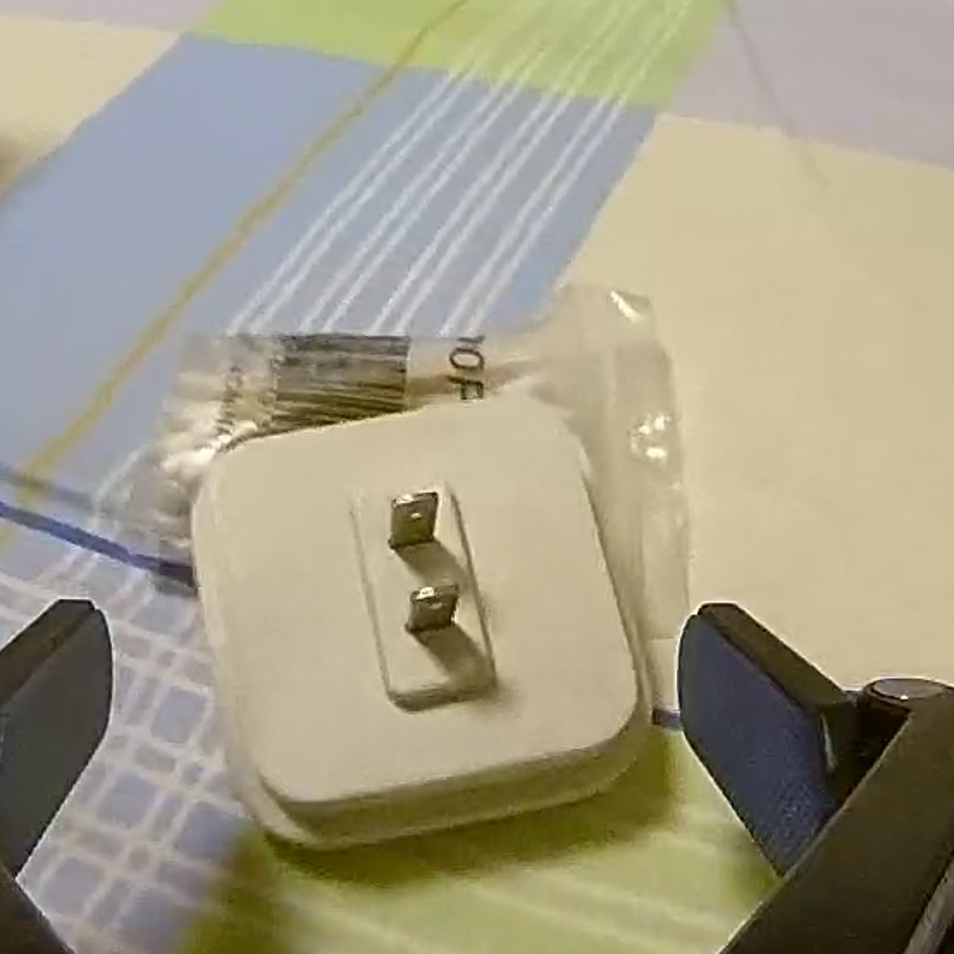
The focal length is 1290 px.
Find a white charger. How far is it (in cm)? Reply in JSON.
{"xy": [421, 646], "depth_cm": 17.2}
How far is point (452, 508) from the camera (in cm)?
18.1
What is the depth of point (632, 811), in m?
0.19
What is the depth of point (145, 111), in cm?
34.8
